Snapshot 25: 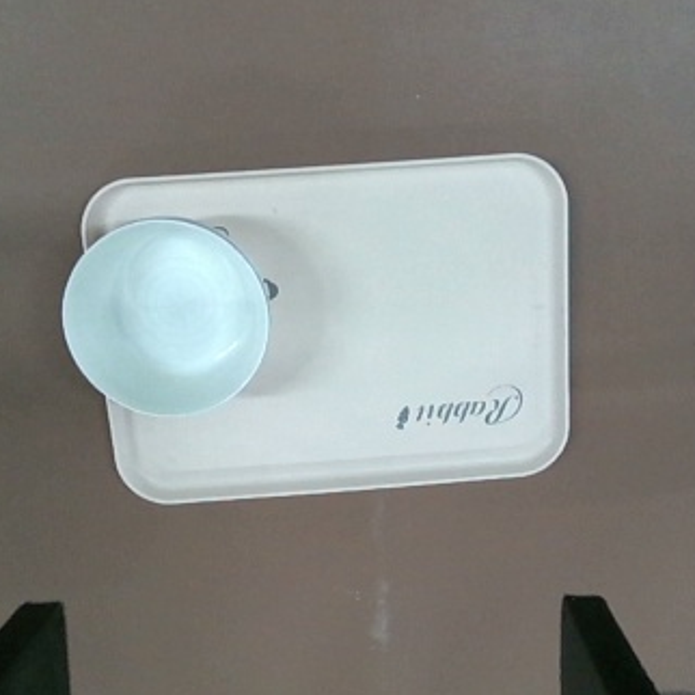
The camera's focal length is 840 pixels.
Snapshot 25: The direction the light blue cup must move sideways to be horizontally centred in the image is right.
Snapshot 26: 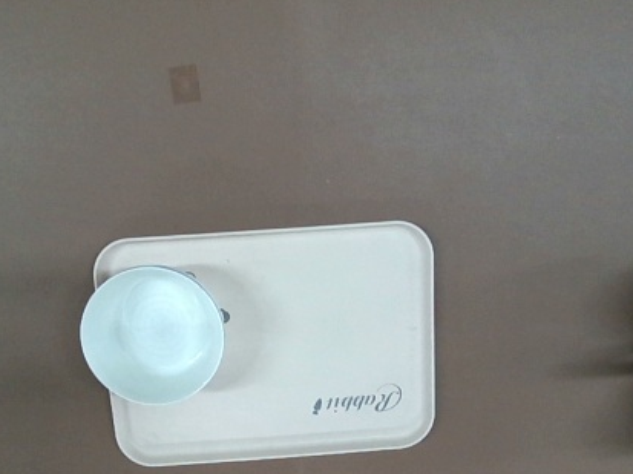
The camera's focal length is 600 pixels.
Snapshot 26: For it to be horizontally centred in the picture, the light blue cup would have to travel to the right.
